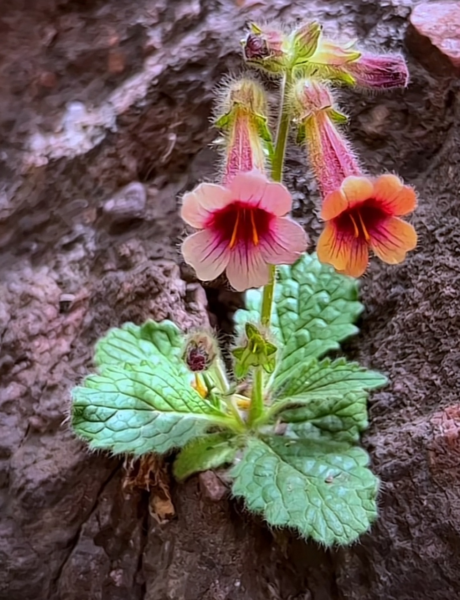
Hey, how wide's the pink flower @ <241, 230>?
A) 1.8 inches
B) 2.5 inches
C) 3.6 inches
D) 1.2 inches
A
